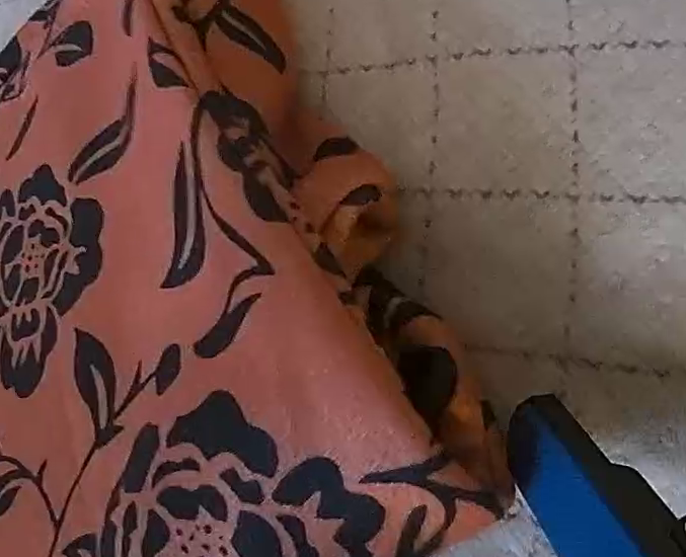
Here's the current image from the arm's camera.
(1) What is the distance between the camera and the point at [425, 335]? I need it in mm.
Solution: 125 millimetres, roughly.
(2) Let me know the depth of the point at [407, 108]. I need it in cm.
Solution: Around 16 centimetres.
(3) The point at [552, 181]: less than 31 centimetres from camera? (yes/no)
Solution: yes
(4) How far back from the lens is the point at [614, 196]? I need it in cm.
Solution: 13 centimetres.
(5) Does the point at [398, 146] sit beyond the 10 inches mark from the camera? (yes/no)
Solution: no
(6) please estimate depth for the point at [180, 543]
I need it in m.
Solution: Somewhere near 0.12 metres.
